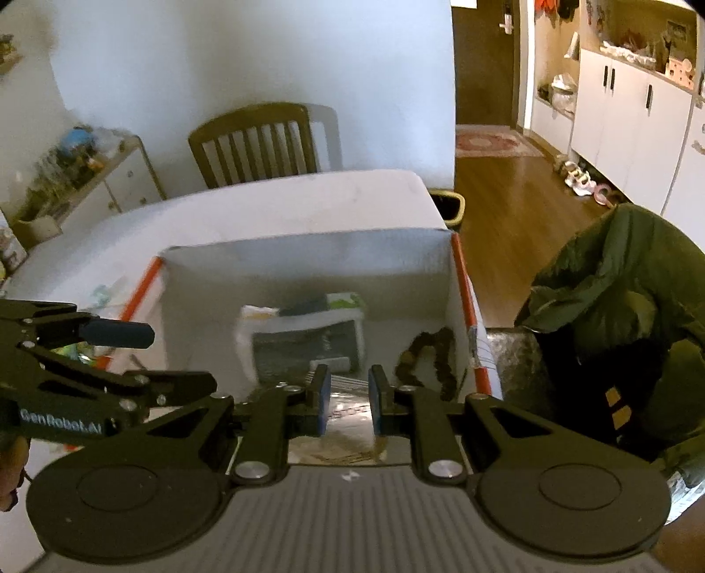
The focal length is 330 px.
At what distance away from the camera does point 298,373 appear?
27.7 cm

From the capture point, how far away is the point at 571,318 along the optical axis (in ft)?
1.753

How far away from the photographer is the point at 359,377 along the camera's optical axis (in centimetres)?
28.4

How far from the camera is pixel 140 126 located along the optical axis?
3.389 ft

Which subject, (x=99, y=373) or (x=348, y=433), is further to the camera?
(x=348, y=433)

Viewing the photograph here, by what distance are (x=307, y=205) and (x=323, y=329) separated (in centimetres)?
28.2

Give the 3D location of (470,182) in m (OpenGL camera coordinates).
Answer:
(0.767, 0.714, -1.921)

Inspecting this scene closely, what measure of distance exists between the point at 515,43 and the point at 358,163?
217.7 cm

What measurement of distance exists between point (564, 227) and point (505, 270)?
579 millimetres

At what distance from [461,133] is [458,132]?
49mm

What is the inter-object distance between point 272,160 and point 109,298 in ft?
2.868

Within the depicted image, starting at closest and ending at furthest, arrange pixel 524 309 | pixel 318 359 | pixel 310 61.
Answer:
pixel 318 359 < pixel 524 309 < pixel 310 61

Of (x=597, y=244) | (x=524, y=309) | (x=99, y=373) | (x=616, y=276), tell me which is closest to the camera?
(x=99, y=373)

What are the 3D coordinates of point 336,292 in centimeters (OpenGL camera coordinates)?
(-1.2, 0.2, -30.3)

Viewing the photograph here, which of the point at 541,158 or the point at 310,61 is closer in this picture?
the point at 310,61

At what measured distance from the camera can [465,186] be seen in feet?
6.203

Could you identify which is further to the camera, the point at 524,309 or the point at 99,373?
the point at 524,309

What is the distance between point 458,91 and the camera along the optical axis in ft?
7.485

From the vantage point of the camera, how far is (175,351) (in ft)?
0.996

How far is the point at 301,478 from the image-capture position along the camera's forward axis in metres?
0.054

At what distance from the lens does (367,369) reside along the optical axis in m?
0.292

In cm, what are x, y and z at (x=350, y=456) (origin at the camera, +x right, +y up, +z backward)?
(0.1, -11.1, -20.8)

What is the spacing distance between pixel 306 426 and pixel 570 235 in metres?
1.892
